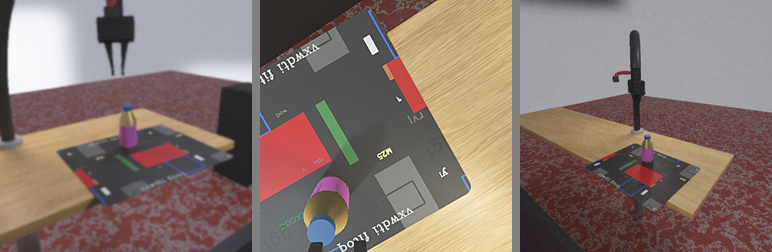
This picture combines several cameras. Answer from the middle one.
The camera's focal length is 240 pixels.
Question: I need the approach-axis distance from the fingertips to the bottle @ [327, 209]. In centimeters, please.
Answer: That'd be 12.4 cm.

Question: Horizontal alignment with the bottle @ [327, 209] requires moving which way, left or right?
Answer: Left, I think.

